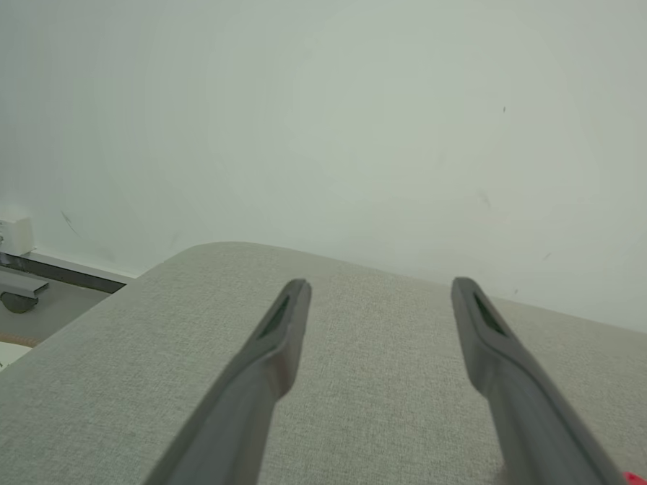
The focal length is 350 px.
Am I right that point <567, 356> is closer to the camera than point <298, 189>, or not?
yes

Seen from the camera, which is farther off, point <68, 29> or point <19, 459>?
Of point <68, 29> and point <19, 459>, the more remote from the camera is point <68, 29>.

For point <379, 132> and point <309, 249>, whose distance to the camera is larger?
Out of point <379, 132> and point <309, 249>, the one further from the camera is point <309, 249>.

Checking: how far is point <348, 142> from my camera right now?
As far as I can tell, point <348, 142> is 690 millimeters from the camera.

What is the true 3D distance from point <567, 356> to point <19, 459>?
As the crow flies, point <567, 356> to point <19, 459> is 447 millimeters.

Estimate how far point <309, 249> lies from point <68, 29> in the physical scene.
The straight-line distance between point <68, 29> and point <309, 249> is 629 millimeters.

